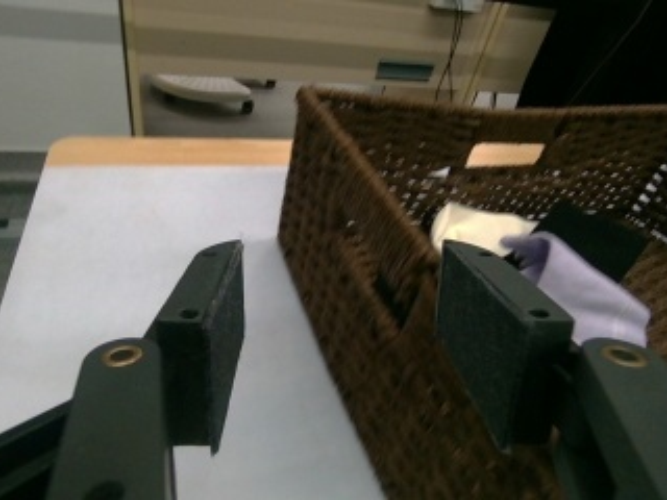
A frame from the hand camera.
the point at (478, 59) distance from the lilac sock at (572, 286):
160.5 centimetres.
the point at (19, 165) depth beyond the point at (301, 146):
103.8 centimetres.
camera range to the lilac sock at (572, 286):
26.5 centimetres.
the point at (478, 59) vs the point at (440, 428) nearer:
The point at (440, 428).
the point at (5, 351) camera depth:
24.0 centimetres.
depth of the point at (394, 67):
158.1 centimetres.
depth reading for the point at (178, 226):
35.2 centimetres.
